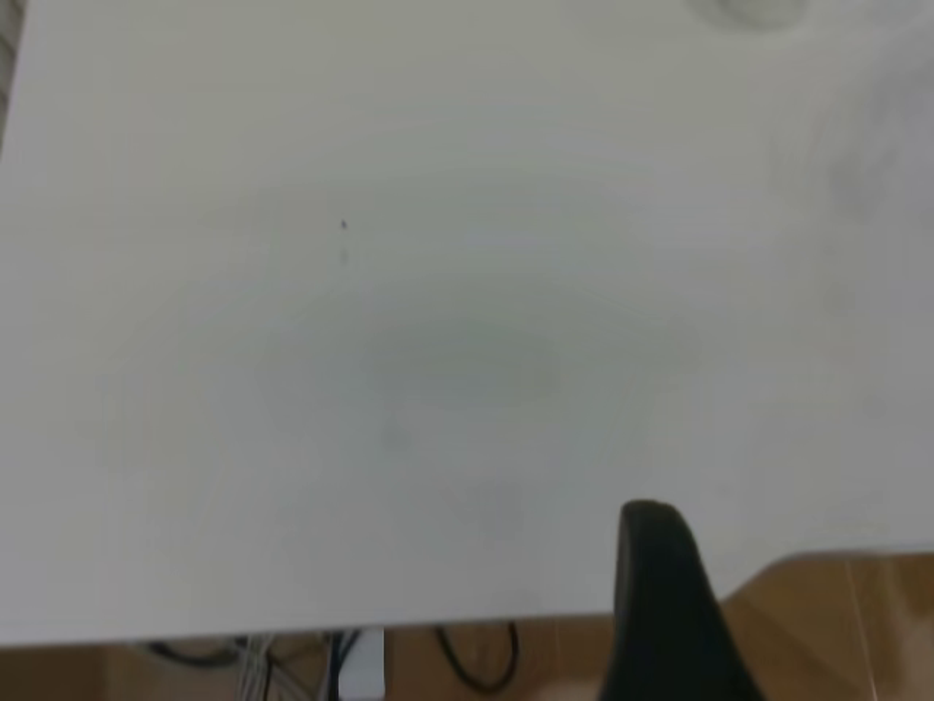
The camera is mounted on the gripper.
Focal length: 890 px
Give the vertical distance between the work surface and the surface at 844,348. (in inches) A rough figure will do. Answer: Roughly 0 inches
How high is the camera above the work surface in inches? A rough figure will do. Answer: Roughly 19 inches
